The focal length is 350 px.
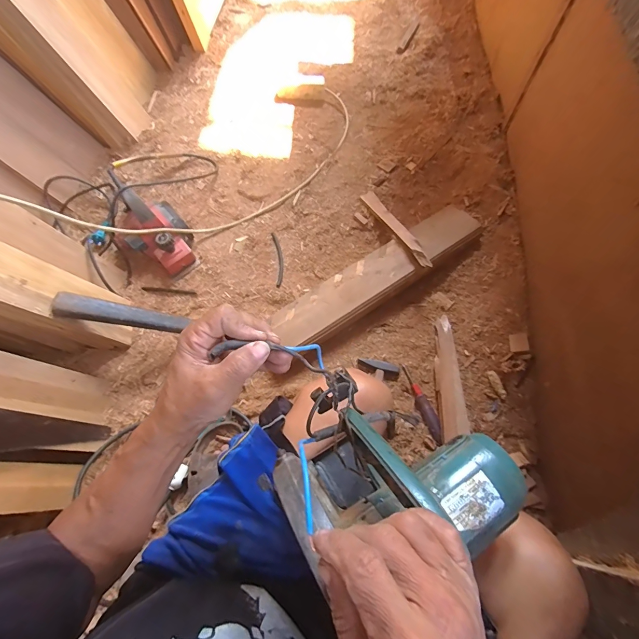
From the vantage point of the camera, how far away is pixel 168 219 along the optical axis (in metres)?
0.90

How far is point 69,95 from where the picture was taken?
1005mm

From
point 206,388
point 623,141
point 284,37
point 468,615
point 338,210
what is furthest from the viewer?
point 284,37

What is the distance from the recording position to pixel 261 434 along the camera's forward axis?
0.48 meters

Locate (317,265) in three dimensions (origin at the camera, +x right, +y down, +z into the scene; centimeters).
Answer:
(-0.5, -14.2, 91.8)

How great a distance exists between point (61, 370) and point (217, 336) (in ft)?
1.83

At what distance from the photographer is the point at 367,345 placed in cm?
82.7

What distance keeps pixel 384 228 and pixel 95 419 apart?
81.2cm

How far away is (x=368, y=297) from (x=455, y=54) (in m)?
1.08

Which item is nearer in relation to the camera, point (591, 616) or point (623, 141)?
point (591, 616)

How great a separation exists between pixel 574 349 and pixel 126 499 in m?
0.73

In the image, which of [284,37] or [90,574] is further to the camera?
[284,37]

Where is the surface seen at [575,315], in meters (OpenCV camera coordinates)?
(0.476, -0.008, 0.649)

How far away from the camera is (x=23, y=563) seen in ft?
0.93

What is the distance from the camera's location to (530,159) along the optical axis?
0.88m

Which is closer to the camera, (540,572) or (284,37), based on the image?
(540,572)

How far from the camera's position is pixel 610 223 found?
0.58m

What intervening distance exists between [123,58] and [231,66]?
0.36 metres

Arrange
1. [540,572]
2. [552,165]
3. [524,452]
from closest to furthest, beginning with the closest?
1. [540,572]
2. [524,452]
3. [552,165]

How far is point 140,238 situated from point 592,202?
0.97 m

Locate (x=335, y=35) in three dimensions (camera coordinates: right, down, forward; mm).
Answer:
(64, -1121, 1379)

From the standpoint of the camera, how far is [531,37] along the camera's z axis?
0.91m

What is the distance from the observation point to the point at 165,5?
4.021 feet
